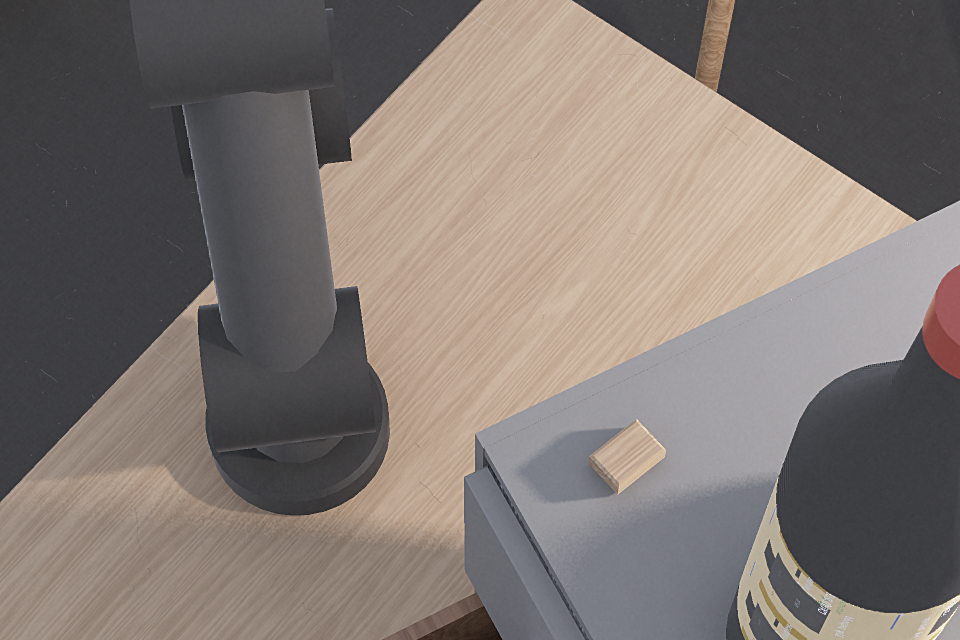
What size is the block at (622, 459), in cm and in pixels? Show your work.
Actual span ≈ 2.8 cm
Edges: (602, 476), (652, 436)
Span in pixels = √((652 - 602)² + (476 - 436)²) = 64 px
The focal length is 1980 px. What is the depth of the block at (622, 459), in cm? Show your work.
Distance from the camera = focal length · actual span / span in pixels = 1980 · 2.8 / 64 = 86.6 cm
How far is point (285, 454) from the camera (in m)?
1.383
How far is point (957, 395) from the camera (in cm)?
56.3
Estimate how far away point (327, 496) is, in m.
1.390
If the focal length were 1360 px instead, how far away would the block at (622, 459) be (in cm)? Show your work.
Distance from the camera = focal length · actual span / span in pixels = 1360 · 2.8 / 64 = 59.5 cm
